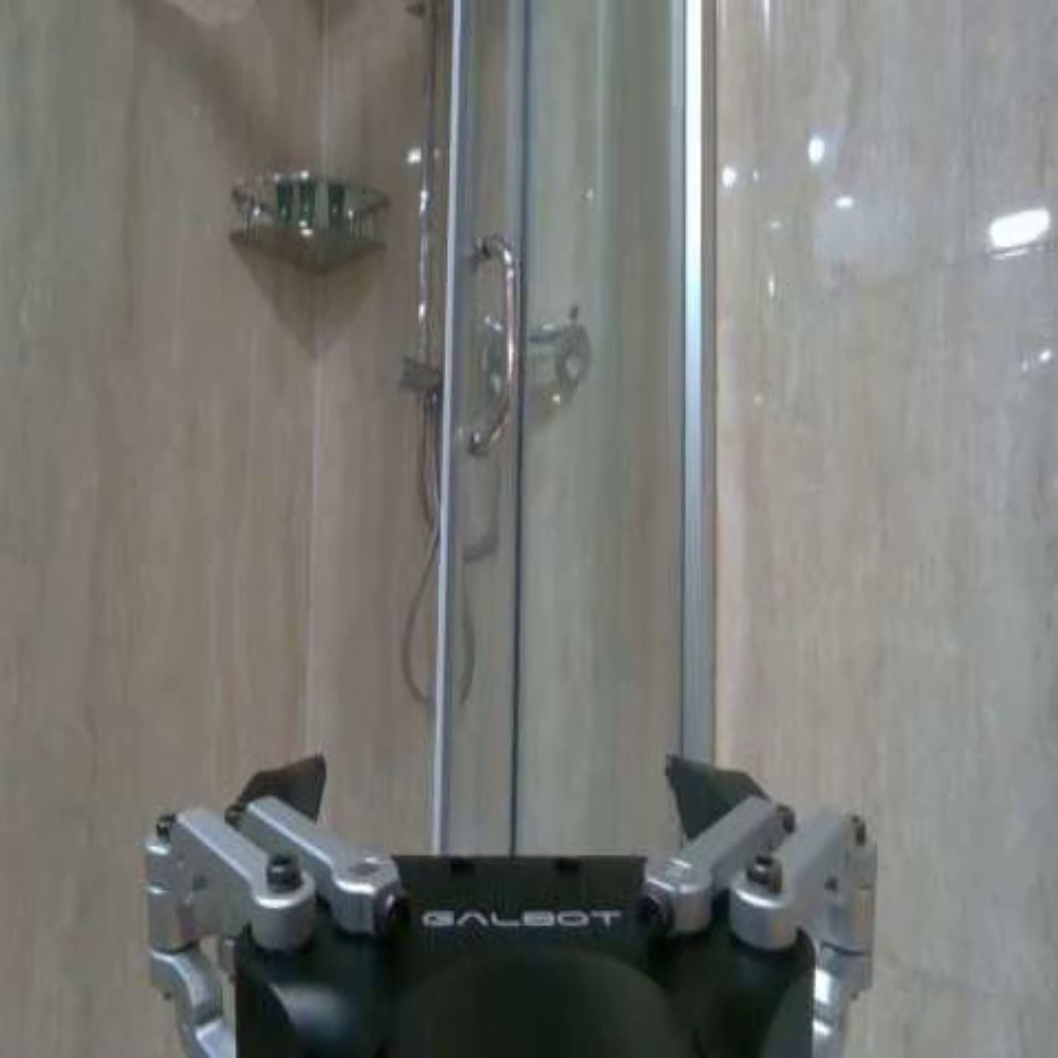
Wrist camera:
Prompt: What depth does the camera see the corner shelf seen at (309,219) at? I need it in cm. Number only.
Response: 144.9

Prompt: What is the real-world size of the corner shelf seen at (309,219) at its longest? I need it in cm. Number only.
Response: 30.2

